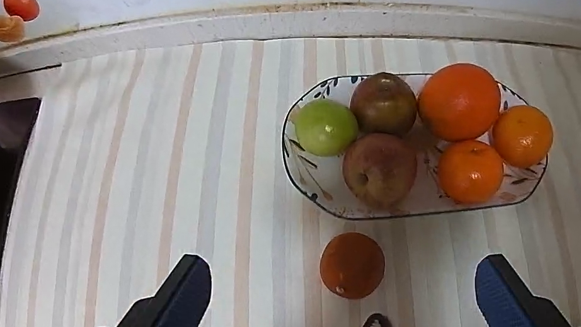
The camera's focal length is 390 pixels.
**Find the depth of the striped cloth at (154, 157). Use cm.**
38.1

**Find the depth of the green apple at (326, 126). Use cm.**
34.1

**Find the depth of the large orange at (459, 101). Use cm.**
34.2

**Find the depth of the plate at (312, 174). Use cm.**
36.5

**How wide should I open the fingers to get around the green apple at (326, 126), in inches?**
2.1

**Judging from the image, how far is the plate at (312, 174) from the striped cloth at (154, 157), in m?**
0.174

